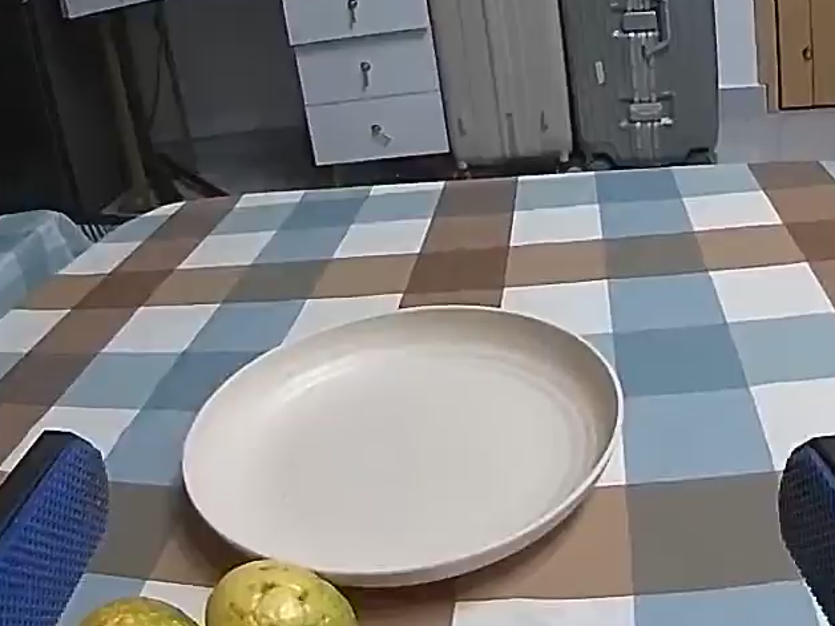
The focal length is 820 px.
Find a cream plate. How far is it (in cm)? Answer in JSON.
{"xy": [402, 448], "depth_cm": 37.3}
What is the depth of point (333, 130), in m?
2.04
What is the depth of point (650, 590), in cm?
27.3
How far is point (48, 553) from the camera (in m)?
0.09
